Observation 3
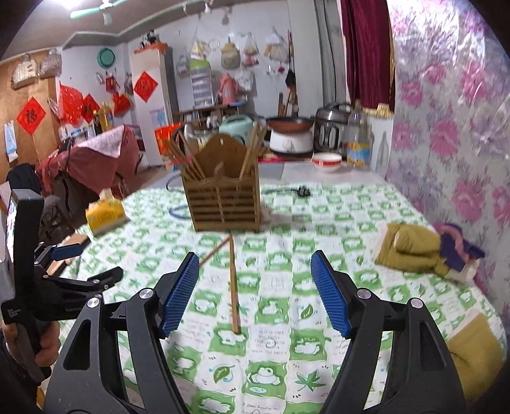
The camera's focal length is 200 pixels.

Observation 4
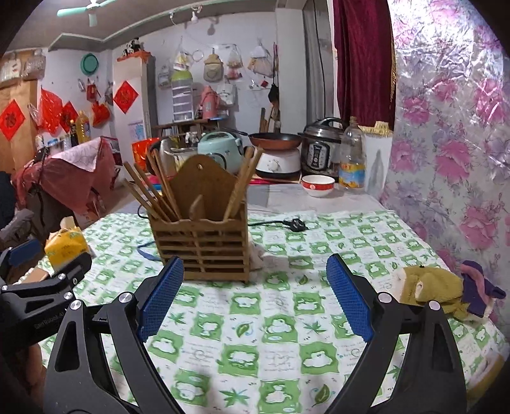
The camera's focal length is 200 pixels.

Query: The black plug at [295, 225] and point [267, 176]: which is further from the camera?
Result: Point [267, 176], it's more distant.
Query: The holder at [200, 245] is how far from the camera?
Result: Maybe 276 millimeters.
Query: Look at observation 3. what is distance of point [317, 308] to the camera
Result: Roughly 220 millimeters.
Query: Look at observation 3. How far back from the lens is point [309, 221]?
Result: Close to 407 millimeters.
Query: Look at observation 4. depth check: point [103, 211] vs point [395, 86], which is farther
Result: Point [103, 211] sits farther back.
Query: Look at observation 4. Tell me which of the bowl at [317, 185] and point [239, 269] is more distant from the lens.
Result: The bowl at [317, 185].
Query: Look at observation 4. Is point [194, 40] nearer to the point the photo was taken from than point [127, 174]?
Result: Yes
